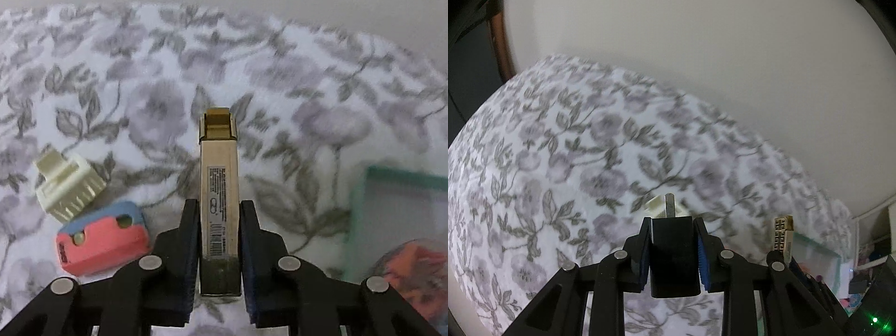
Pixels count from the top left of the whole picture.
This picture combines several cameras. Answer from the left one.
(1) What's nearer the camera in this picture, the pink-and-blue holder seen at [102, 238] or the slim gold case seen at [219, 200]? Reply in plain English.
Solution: I'd say the slim gold case.
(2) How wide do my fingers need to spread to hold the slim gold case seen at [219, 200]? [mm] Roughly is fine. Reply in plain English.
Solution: It's about 15 millimeters across.
